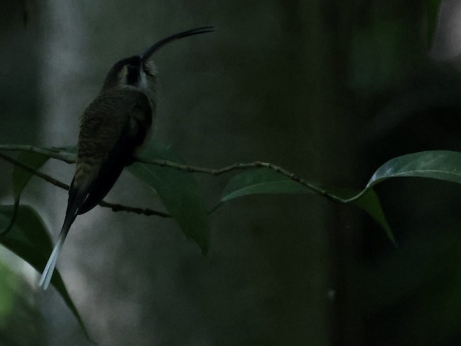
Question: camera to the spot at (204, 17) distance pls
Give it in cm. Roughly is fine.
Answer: 95 centimetres.

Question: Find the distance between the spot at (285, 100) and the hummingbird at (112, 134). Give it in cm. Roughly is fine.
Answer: 28 centimetres.

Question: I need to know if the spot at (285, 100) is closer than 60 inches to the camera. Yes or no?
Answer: Yes.

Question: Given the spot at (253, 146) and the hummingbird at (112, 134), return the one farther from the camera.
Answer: The spot at (253, 146).

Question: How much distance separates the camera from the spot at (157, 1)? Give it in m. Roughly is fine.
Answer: 0.97 metres.

